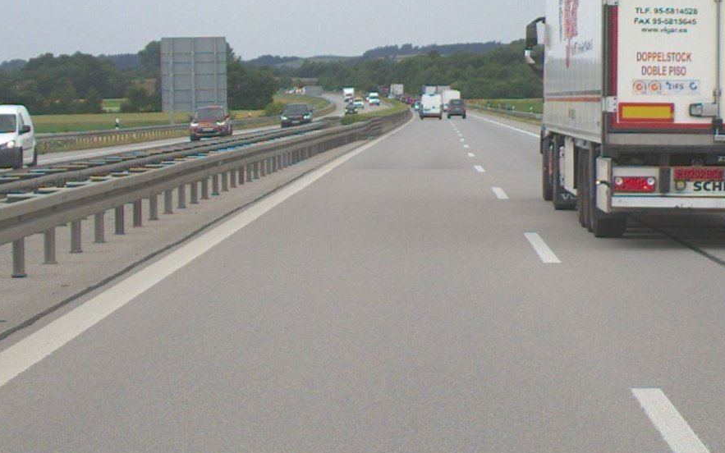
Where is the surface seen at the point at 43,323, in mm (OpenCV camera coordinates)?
(-2114, 636, 18710)

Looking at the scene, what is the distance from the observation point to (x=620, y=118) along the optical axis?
29.7m

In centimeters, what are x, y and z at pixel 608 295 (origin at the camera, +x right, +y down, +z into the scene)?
(189, 53, 2151)

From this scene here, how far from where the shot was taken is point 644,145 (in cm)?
2724

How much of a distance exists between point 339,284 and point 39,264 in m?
3.81

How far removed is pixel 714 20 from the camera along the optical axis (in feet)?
89.6

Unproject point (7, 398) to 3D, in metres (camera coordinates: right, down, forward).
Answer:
(-1.78, 0.86, 14.21)

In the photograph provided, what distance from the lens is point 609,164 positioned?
33585 millimetres

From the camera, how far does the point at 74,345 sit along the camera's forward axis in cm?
1723

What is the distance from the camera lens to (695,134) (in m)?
27.3

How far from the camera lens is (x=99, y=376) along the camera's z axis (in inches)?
606

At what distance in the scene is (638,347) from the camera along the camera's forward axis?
1713cm

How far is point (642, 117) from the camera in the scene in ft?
88.7
